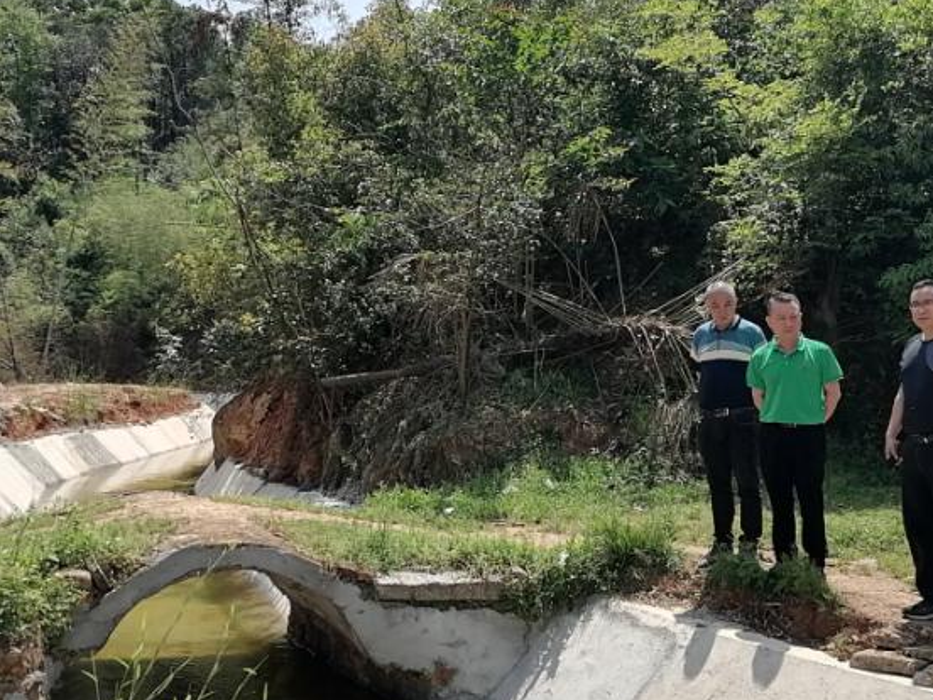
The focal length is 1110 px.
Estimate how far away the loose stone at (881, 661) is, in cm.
567.4
